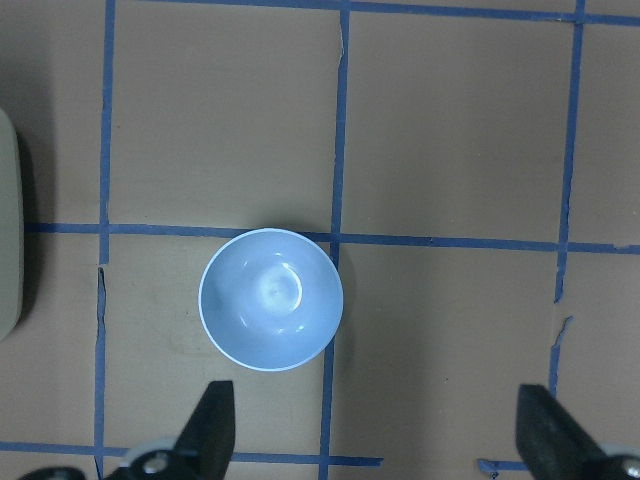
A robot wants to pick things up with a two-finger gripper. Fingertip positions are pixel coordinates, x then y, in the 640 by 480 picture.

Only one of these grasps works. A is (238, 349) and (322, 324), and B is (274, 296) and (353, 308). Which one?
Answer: B

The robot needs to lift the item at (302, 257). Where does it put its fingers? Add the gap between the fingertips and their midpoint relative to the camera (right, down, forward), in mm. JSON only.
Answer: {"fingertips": [[276, 293], [283, 379]], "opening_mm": 89, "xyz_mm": [-43, 96, 470]}

